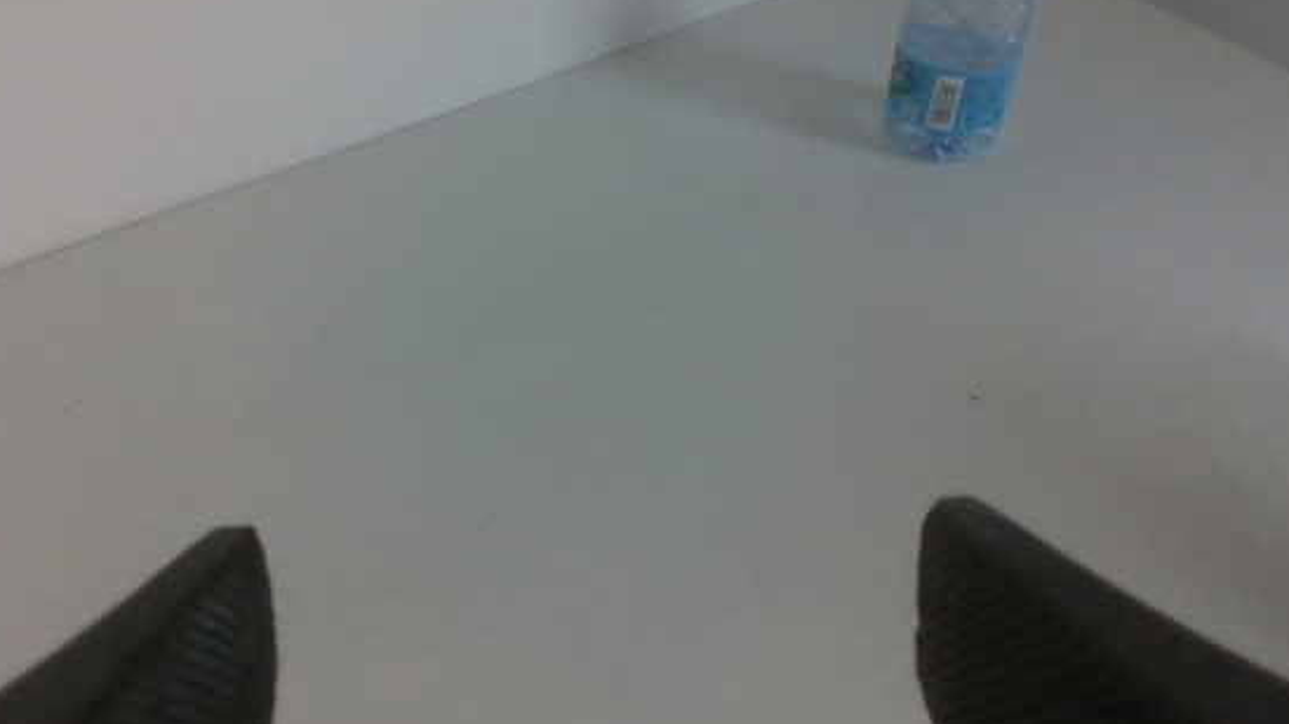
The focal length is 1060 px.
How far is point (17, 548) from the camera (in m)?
0.439
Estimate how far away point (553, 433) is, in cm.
47.0
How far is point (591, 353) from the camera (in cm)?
50.4
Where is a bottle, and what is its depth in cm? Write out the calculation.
Pixel: (965, 19)
Endpoints: (907, 9), (1024, 38)
Span in the image = √((1024 − 907)² + (38 − 9)²) = 121 px
Real span ≈ 6.0 cm
Distance from the camera = focal length × real span ÷ span in the image = 1060 × 6.0 ÷ 121 = 52.6 cm
